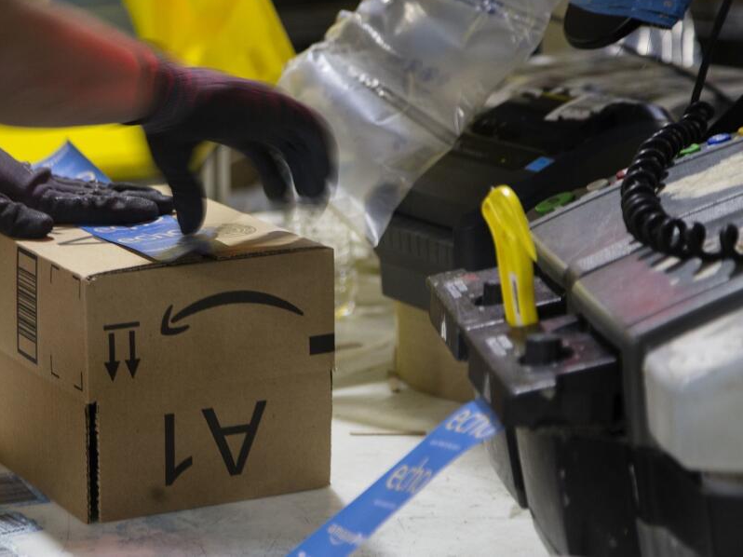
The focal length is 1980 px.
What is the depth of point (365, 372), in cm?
157.0
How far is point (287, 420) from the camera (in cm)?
130.8
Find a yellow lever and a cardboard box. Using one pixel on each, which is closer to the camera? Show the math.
Yellow lever: at (512, 254), depth ≈ 100.3 cm
Cardboard box: at (150, 367), depth ≈ 126.2 cm
Comparison: 100.3 < 126.2
Answer: yellow lever
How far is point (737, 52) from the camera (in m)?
1.751
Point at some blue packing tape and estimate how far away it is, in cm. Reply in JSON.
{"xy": [128, 236], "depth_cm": 131.6}
